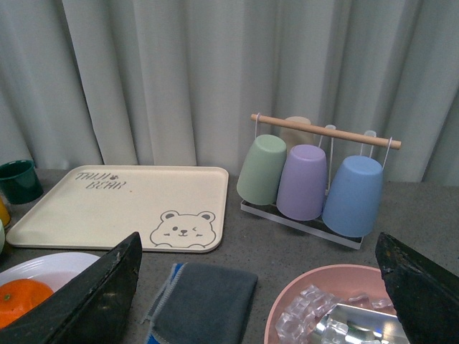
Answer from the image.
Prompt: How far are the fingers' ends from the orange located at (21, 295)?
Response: 379 millimetres

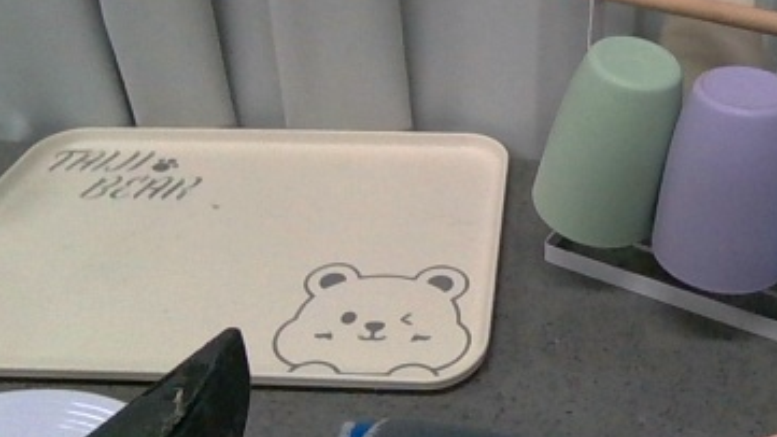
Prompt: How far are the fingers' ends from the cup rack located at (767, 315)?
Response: 434 millimetres

